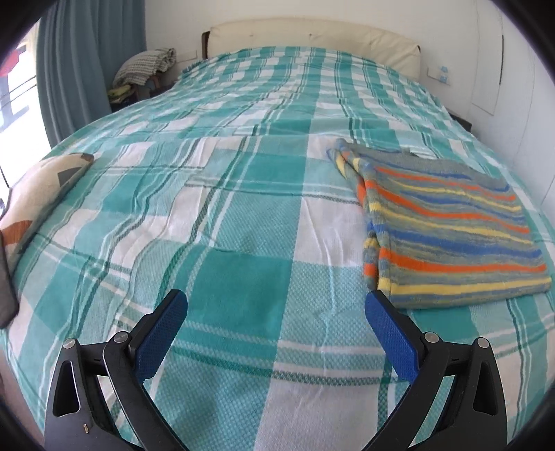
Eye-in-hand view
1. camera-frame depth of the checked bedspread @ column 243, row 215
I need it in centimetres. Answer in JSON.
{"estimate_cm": 20.1}
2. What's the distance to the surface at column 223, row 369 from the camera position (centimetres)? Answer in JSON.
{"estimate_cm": 10.8}
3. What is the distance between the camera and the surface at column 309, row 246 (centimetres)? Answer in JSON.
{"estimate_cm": 17.8}
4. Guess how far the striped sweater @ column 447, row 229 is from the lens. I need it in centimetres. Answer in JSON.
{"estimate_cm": 16.9}
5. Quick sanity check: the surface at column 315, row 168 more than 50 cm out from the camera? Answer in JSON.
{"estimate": false}
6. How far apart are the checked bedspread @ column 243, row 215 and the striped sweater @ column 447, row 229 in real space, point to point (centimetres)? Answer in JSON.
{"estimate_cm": 21.3}
